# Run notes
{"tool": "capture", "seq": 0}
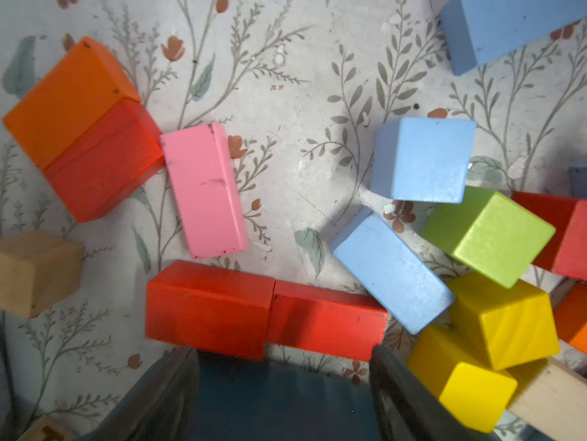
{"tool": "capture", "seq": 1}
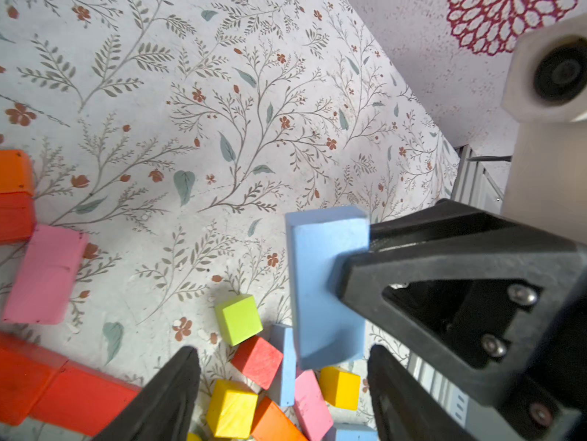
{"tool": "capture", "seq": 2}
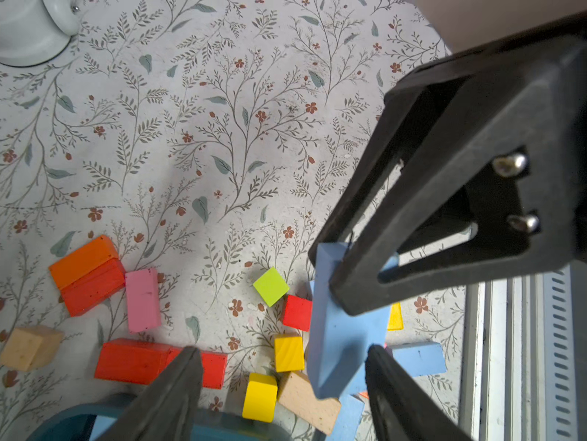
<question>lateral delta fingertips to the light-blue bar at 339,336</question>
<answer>Roughly 0.019m right.</answer>
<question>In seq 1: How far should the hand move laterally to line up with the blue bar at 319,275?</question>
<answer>For the blue bar at 319,275: 0.012m right.</answer>
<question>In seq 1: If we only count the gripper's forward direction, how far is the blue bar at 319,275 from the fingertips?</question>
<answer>0.011m forward.</answer>
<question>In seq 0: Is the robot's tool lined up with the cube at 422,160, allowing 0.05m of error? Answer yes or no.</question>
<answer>No.</answer>
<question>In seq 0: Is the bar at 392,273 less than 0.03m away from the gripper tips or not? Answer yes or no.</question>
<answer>No.</answer>
